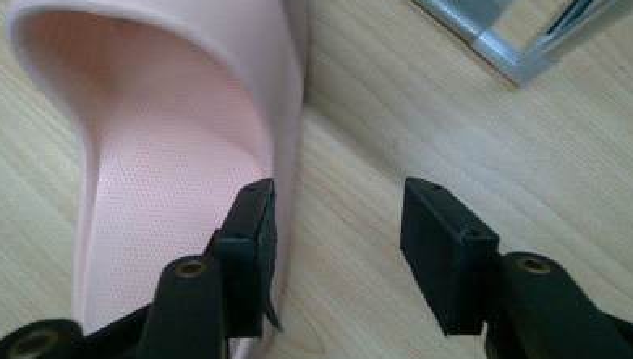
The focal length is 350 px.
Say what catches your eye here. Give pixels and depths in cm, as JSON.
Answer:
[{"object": "rack", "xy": [492, 26], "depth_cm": 19.2}]

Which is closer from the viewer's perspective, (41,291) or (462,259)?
(462,259)

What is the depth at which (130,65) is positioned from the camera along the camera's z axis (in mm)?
163

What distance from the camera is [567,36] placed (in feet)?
0.49

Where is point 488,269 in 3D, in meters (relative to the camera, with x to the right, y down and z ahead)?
(0.036, 0.019, 0.074)

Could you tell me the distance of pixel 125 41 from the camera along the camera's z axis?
0.17 meters

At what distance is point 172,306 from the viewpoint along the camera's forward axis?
6.0cm

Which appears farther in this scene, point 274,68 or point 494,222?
point 494,222

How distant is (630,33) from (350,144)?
16.6 cm

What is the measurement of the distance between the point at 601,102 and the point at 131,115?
0.777 feet

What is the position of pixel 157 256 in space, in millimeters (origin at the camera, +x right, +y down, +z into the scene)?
(-65, 32, 143)

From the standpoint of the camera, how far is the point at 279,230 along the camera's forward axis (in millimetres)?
159

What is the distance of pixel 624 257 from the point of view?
179mm

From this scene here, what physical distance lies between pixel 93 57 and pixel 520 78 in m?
0.20

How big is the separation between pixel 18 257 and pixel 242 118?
0.13m

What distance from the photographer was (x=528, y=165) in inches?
7.23

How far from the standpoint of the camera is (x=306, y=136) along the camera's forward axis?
0.18m

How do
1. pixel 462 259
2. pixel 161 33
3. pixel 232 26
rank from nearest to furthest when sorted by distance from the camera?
pixel 462 259
pixel 232 26
pixel 161 33
